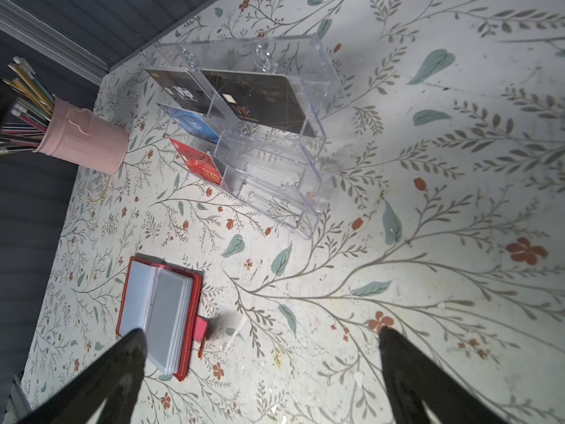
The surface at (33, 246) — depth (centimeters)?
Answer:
Roughly 52.4 cm from the viewpoint.
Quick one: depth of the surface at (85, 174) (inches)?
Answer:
It's 20.3 in away.
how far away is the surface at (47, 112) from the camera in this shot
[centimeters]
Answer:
The camera is 32.7 cm from the surface at (47, 112).
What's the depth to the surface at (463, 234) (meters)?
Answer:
Somewhere near 0.160 m.
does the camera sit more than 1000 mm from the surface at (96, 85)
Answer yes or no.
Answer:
no
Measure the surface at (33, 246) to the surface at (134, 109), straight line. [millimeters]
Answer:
Just about 407 mm.
